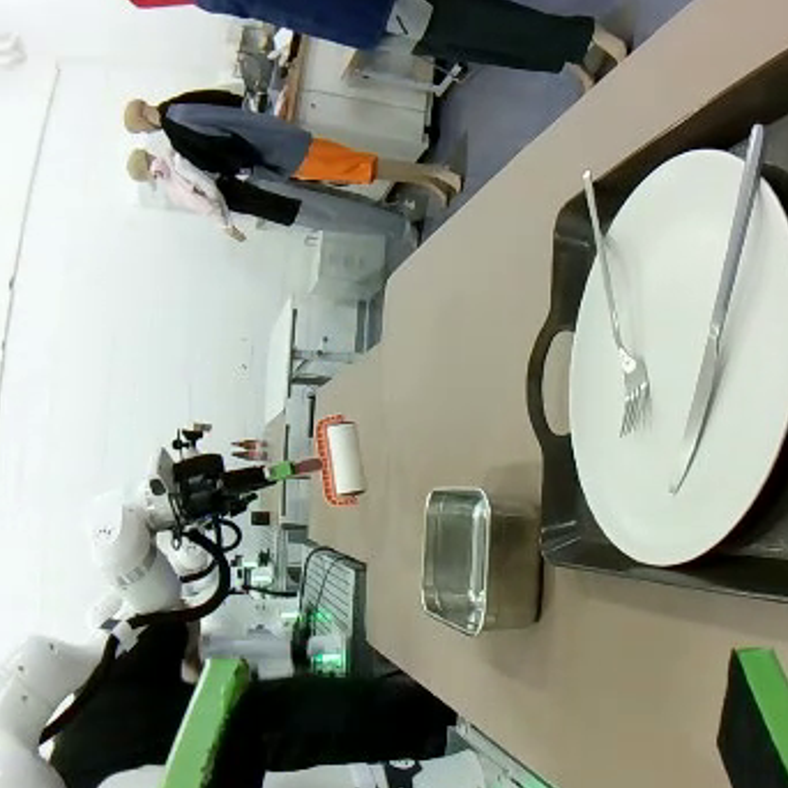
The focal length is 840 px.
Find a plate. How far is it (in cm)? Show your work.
Pixel: (669, 236)
Endpoints: (655, 562), (718, 152)
Size in pixels = √((718 − 655)² + (562 − 152)²) = 415 px
Actual size ≈ 25.4 cm
Distance = focal length × actual size / size in pixels = 840 × 25.4 / 415 = 51.4 cm
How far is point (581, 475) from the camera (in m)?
0.604
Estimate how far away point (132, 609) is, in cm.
118.5
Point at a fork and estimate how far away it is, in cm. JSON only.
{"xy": [632, 367], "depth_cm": 55.7}
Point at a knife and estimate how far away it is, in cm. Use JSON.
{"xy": [699, 415], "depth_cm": 48.6}
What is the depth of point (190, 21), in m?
4.889
